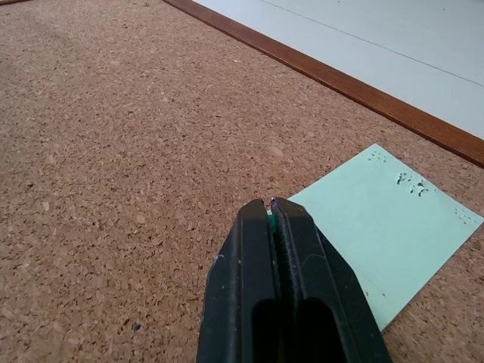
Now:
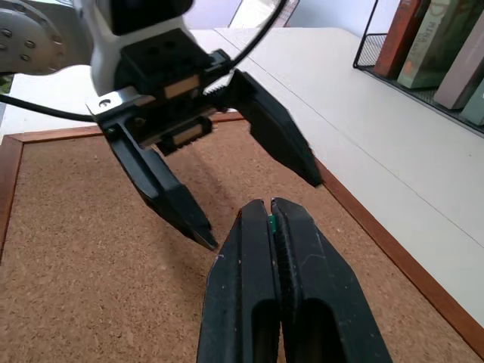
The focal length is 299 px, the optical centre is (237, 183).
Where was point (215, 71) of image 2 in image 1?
out of view
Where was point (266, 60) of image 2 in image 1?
out of view
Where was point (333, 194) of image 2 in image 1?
[225, 31]
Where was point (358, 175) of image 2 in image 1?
[253, 13]
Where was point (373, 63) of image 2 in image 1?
out of view
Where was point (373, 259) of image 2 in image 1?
[282, 77]
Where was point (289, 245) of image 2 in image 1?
on the gripper
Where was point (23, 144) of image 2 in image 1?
out of view
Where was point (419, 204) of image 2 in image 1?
[328, 25]
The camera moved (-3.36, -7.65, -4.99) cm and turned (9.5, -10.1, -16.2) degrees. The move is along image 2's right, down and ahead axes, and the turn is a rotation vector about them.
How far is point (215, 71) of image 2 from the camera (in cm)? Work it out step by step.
Same point in image 1: out of view, so can't triangulate
Depth by eye ≈ 15.2 cm
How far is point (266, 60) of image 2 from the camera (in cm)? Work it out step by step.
Same point in image 1: out of view, so can't triangulate
Depth by eye ≈ 53.7 cm
